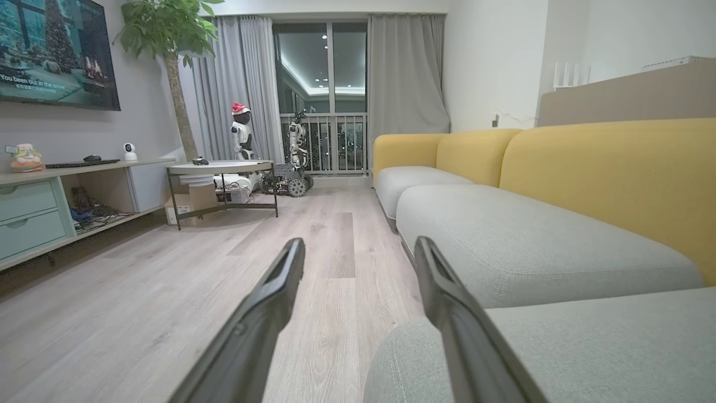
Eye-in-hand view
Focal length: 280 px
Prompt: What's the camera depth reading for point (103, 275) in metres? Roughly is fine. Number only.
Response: 1.4

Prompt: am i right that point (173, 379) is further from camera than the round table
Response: no

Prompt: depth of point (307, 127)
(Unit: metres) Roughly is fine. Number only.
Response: 3.7

